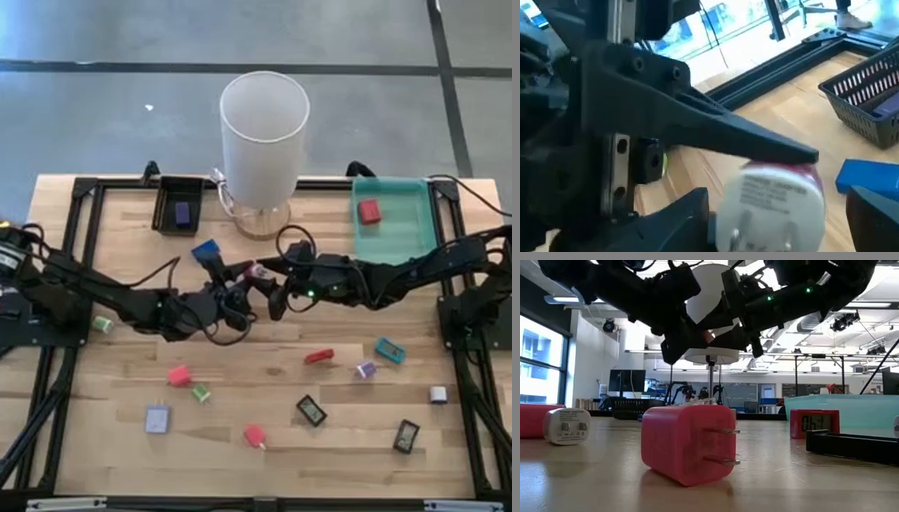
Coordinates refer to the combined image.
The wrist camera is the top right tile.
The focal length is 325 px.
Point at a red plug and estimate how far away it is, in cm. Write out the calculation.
Pixel: (768, 213)
Edge pixels: (715, 216), (823, 222)
Size in the image = sqrt((823 - 715)**2 + (222 - 216)**2) = 108 px
Real size ~ 3.0 cm
Depth = focal length * real size / size in the image = 325 * 3.0 / 108 = 9.0 cm
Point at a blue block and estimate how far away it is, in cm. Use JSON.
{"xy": [871, 177], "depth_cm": 30.7}
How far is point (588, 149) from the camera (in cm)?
12.0
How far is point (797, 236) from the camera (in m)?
0.088
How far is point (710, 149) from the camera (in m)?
0.108
